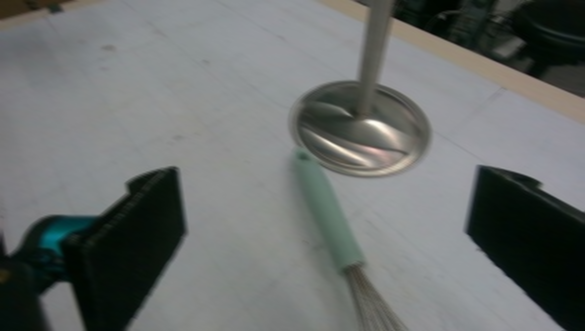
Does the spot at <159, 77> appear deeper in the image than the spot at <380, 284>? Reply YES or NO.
YES
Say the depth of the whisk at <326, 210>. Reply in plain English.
In this image, the depth of the whisk at <326, 210> is roughly 9.0 in.
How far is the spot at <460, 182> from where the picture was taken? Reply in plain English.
The picture puts the spot at <460, 182> at a depth of 10.7 in.
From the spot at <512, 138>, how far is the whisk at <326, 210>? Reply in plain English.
Straight-line distance, the spot at <512, 138> to the whisk at <326, 210>: 8.8 in.
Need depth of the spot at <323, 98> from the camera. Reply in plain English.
The estimated depth of the spot at <323, 98> from the camera is 13.5 in.
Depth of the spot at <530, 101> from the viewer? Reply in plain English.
Measured from the camera, the spot at <530, 101> is 13.5 in away.
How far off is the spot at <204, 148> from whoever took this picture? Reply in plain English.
The distance from the camera to the spot at <204, 148> is 12.0 in.
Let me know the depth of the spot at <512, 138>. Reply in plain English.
The spot at <512, 138> sits 12.0 in from the camera.
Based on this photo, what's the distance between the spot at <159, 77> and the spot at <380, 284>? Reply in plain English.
Measured in 3D, the distance from the spot at <159, 77> to the spot at <380, 284> is 13.9 in.
